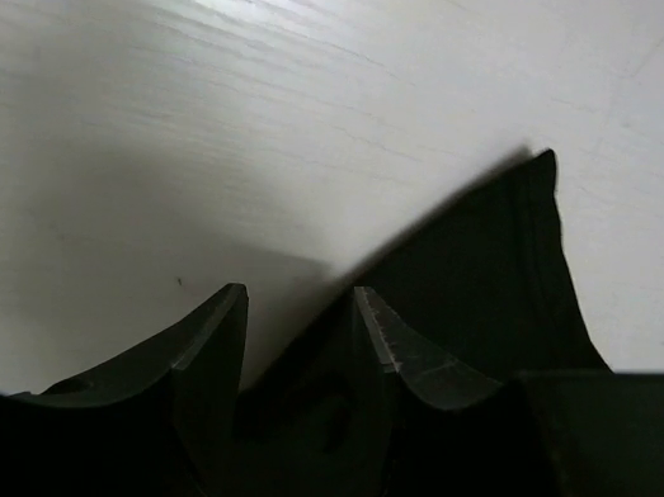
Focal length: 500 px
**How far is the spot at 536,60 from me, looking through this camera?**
approximately 166 millimeters

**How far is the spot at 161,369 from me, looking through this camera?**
approximately 83 millimeters

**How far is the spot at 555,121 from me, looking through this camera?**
approximately 181 millimeters

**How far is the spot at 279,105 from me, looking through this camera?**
approximately 137 millimeters

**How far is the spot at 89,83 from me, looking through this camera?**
approximately 116 millimeters

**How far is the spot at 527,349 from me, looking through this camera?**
approximately 229 millimeters

